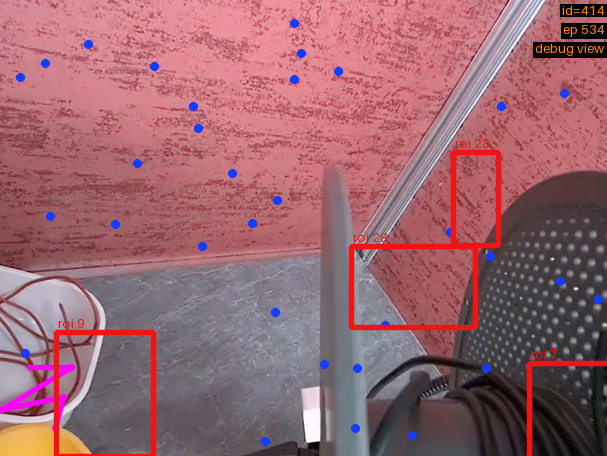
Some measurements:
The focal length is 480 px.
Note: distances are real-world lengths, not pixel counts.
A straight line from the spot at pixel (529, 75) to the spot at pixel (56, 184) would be 27.1 inches long.
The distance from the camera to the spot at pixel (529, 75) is 30.2 inches.
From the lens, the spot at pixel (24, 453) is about 17.8 inches away.
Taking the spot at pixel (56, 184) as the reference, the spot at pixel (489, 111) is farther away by 9.5 inches.
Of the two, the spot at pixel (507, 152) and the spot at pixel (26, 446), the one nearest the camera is the spot at pixel (26, 446).
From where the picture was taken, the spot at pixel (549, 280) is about 5.2 inches away.
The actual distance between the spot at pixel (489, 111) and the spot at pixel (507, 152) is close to 3.0 inches.
